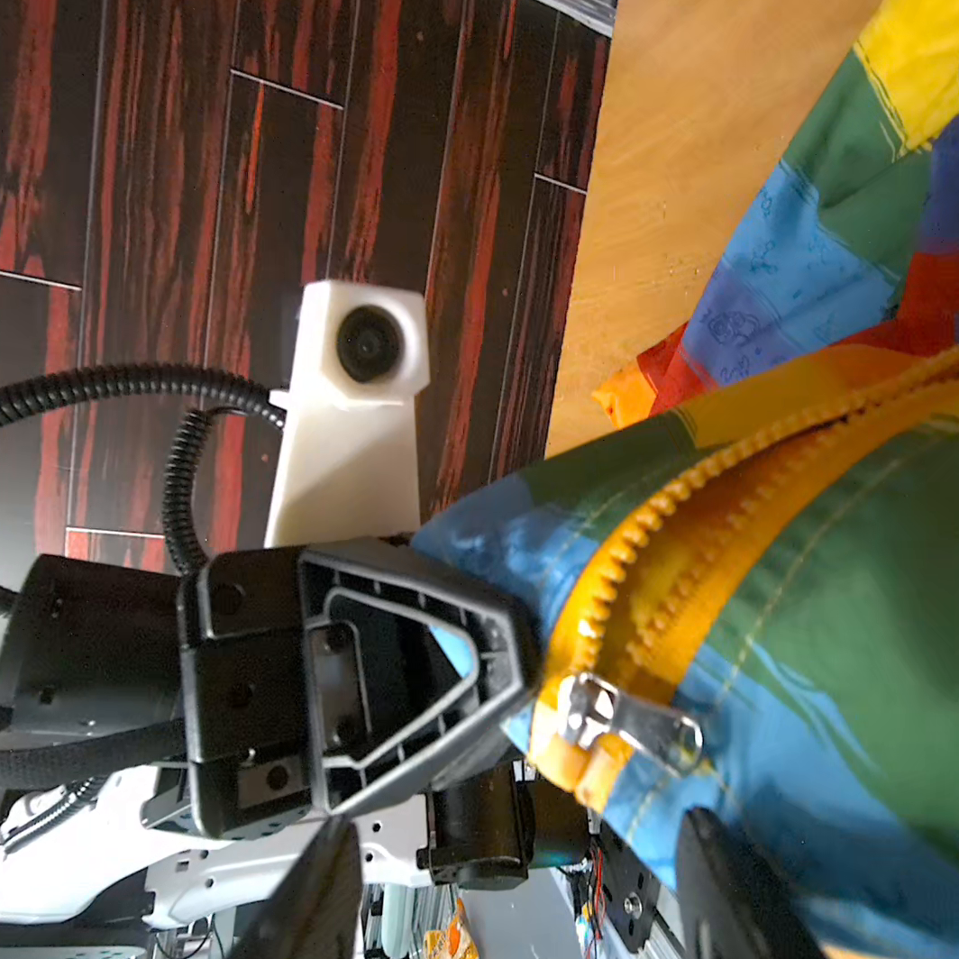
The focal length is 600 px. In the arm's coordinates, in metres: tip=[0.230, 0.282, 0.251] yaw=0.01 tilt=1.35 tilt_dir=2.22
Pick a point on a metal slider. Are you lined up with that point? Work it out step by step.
Metal slider: at (622, 712)
Spot straight below the gripper: (501, 841)
Offset right in the image ≈ 0.007 m
Offset up in the image ≈ 0.018 m
Image right, in the arm's axes = (cos(yaw), sin(yaw)) = (cos(0.01), sin(0.01)) = (1.000, 0.010)
Image up, in the arm's axes = (-sin(yaw), cos(yaw)) = (-0.010, 1.000)
Move = offset right · image right + offset up · image up = 0.007 · (1.000, 0.010) + 0.018 · (-0.010, 1.000) = (0.007, 0.018) m
Goal = tip + move = (0.230, 0.282) + (0.007, 0.018) = (0.237, 0.300) m
Length of the move = √(0.007² + 0.018²) = 0.019 m
Lined up (within 0.02 m)? 0.019 < 0.02, so yes
